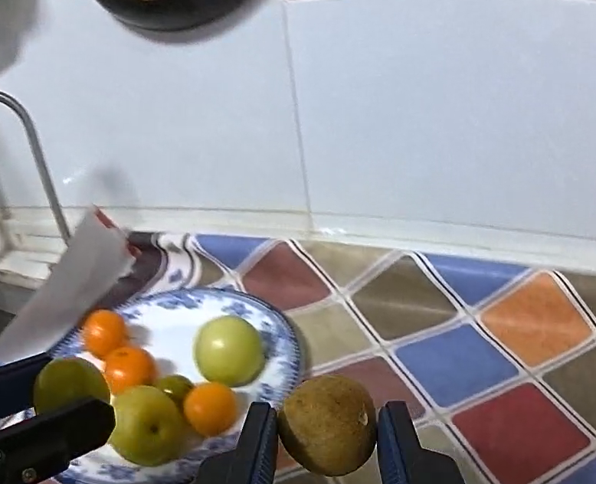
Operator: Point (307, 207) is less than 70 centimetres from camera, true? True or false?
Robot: True
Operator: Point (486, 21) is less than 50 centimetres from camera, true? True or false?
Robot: True
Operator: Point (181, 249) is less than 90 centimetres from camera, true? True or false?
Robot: True
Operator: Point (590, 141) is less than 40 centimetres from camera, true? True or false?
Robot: True
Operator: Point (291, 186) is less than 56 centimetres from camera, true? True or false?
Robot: True
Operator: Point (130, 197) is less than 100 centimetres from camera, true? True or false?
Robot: True
